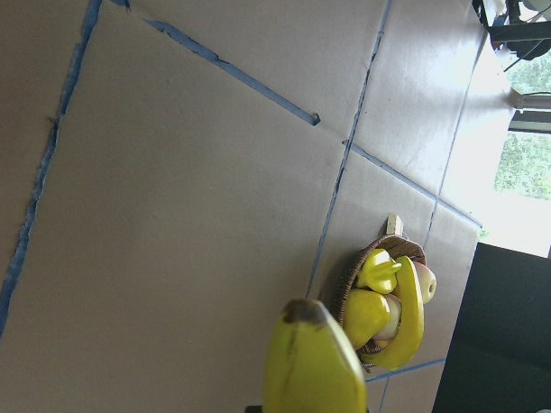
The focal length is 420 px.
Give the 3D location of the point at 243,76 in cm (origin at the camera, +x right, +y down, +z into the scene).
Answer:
(-3.3, -13.8, 44.5)

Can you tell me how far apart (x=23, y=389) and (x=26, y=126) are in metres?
0.209

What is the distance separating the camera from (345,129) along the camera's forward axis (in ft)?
1.990

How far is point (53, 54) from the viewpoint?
0.307 m

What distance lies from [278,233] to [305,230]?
5.7 cm

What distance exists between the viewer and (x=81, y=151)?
1.101ft

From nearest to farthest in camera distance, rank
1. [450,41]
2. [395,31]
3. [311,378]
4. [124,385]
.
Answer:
[311,378], [124,385], [395,31], [450,41]

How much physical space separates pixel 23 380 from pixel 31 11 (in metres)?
0.281

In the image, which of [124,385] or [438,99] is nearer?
[124,385]

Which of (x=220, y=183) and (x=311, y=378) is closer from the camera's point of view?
(x=311, y=378)

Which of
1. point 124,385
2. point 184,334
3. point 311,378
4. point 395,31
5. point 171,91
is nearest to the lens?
point 311,378

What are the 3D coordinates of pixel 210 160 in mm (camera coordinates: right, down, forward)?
(-67, -48, 434)

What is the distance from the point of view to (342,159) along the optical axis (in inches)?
24.17

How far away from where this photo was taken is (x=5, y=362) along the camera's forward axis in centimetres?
32.5

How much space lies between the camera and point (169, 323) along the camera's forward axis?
1.435ft

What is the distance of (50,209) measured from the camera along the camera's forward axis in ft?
1.073

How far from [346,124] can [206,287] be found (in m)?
0.309

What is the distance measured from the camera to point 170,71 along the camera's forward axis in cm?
38.1

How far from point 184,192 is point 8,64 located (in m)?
0.181

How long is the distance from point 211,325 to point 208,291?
0.142 ft

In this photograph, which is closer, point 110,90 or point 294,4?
point 110,90

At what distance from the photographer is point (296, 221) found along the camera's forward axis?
1.844 ft

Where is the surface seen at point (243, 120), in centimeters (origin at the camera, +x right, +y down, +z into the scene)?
(-3.4, -9.4, 45.7)
